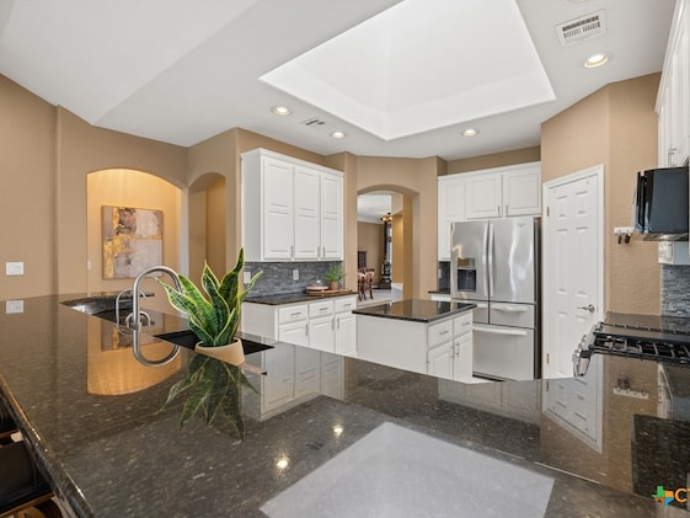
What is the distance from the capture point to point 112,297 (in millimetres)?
3114

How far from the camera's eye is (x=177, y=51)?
2.56 meters

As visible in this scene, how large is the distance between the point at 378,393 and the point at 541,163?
144 inches

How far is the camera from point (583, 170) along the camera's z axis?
299cm

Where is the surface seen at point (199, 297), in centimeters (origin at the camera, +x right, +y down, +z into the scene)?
(-49, 13, 127)

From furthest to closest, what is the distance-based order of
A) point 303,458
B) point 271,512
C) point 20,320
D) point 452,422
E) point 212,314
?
1. point 20,320
2. point 212,314
3. point 452,422
4. point 303,458
5. point 271,512

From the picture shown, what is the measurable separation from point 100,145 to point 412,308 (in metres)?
3.70

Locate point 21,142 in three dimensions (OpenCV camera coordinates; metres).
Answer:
(-3.04, -1.10, 3.62)

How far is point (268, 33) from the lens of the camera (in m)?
2.29

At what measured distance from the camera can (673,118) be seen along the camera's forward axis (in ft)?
6.23

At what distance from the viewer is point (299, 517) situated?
1.33ft

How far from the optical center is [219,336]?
4.30 feet

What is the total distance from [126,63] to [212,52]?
0.83m

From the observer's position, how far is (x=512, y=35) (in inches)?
115

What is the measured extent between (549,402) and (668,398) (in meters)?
0.43

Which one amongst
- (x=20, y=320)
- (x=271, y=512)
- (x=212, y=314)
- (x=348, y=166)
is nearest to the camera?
(x=271, y=512)

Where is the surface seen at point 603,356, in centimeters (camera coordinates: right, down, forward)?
(105, 39, 143)

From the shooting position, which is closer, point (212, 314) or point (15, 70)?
point (212, 314)

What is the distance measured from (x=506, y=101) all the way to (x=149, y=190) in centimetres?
493

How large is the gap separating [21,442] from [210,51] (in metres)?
2.37

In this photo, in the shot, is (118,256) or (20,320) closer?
(20,320)

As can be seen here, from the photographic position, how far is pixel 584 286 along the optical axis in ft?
9.78

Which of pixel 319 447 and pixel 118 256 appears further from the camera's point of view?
pixel 118 256
